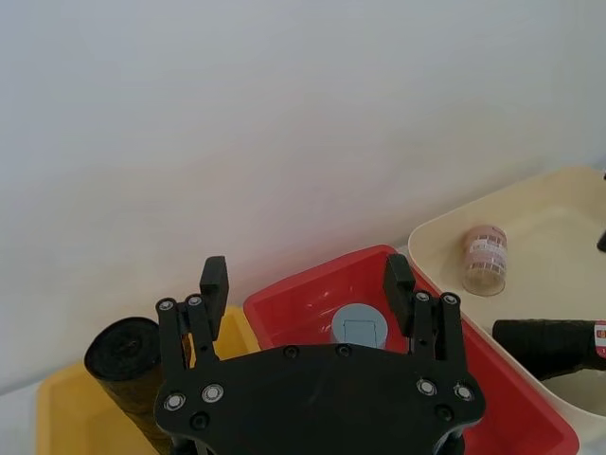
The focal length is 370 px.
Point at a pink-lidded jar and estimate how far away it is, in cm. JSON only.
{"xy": [485, 244], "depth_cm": 47.9}
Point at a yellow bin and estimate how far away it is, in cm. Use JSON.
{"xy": [80, 422], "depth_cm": 34.5}
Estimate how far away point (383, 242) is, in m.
0.501
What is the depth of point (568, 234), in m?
0.531
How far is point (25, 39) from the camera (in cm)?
22.5
